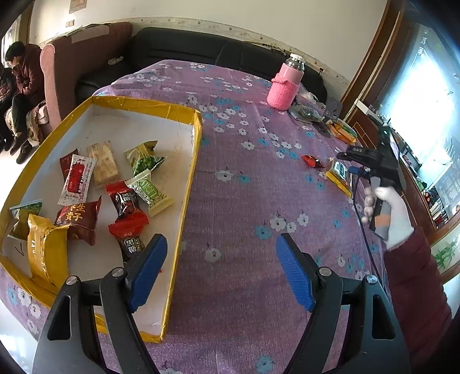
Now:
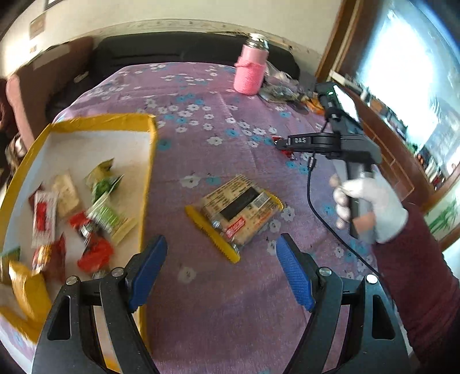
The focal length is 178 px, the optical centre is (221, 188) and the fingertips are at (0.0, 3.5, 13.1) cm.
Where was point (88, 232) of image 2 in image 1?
[124, 202]
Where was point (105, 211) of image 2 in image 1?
[146, 185]
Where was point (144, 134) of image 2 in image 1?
[186, 126]
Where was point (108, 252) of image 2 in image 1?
[143, 222]
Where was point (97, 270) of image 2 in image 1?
[129, 237]
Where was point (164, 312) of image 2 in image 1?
[187, 286]
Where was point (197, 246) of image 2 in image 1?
[224, 231]
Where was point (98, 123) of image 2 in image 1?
[142, 107]
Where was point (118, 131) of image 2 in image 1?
[161, 118]
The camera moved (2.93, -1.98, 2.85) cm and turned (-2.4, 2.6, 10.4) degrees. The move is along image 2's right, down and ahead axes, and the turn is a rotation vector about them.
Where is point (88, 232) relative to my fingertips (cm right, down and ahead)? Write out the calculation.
Match in image 1: (124, 202)
Lens distortion: too large to triangulate
Estimated depth ≈ 14.3 cm
Right of the camera ≈ -13.9 cm
Down from the camera ≈ 4.6 cm
From the fingertips = (right, down, depth) - fingertips = (-13.9, 4.6, 14.3) - (0.0, 3.5, 13.1) = (-13.9, 1.1, 1.2) cm
Between the fingers? no
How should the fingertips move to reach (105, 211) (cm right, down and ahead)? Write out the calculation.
Match in image 1: (146, 185)
Lens distortion: too large to triangulate
Estimated depth ≈ 15.7 cm
Right of the camera ≈ -12.2 cm
Down from the camera ≈ 2.4 cm
From the fingertips = (right, down, depth) - fingertips = (-12.2, 2.4, 15.7) - (0.0, 3.5, 13.1) = (-12.2, -1.1, 2.6) cm
Between the fingers? no
